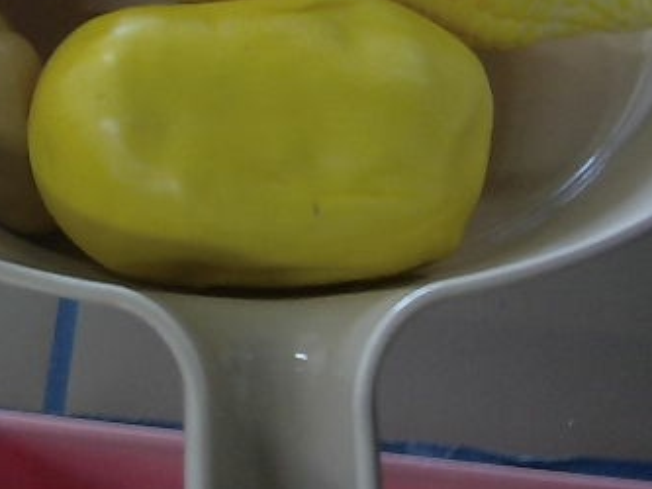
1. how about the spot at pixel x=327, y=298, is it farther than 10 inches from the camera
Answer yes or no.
No.
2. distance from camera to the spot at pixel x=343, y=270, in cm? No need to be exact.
17 centimetres.
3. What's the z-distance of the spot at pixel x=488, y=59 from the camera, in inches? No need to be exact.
8 inches.
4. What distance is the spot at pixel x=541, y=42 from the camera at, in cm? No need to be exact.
19 centimetres.
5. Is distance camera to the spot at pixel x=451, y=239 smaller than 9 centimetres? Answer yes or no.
No.
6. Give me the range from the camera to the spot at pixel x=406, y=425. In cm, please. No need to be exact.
43 centimetres.
